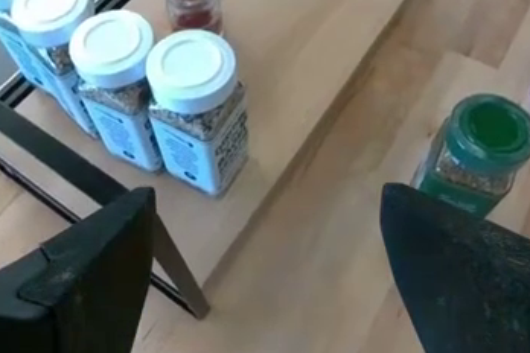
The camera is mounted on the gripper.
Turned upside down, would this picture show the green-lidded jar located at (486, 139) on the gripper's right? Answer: no
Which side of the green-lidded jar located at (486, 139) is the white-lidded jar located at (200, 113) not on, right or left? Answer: right
